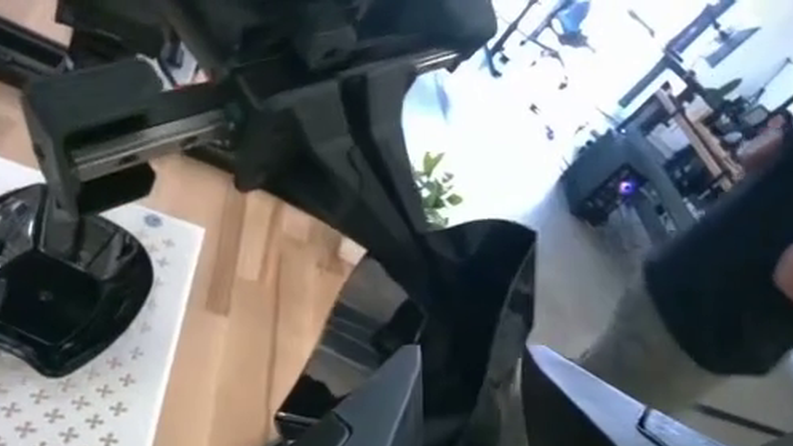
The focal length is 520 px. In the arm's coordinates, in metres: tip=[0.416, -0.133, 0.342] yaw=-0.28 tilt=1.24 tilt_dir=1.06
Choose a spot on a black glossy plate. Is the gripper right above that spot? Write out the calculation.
Black glossy plate: at (47, 304)
Going straight down, the gripper lands: below the image
Offset right in the image ≈ -0.114 m
Offset up in the image ≈ 0.098 m
Image right, in the arm's axes = (cos(yaw), sin(yaw)) = (cos(-0.28), sin(-0.28)) = (0.961, -0.276)
Image up, in the arm's axes = (-sin(yaw), cos(yaw)) = (0.276, 0.961)
Move = offset right × image right + offset up × image up = -0.114 × (0.961, -0.276) + 0.098 × (0.276, 0.961) = (-0.083, 0.126) m
Target = tip + move = (0.416, -0.133) + (-0.083, 0.126) = (0.333, -0.007) m
Distance to move = √((-0.083)² + 0.126²) = 0.151 m
Lined up (within 0.02 m)? 0.151 ≥ 0.02, so no
